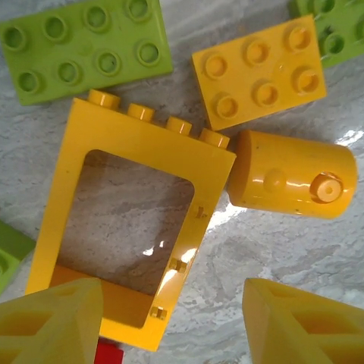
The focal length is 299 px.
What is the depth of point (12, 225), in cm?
15.4
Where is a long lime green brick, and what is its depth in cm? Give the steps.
Position in the image: (85, 49)
Opposite edges: (8, 64), (164, 28)
Span in pixels = √((164 - 8)² + (64 - 28)²) = 160 px
Real span ≈ 6.3 cm
Distance = focal length · real span / span in pixels = 299 · 6.3 / 160 = 11.8 cm
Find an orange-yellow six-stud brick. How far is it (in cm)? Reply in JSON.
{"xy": [259, 72], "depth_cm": 11.6}
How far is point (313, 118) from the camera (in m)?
0.14
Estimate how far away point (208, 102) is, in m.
0.12
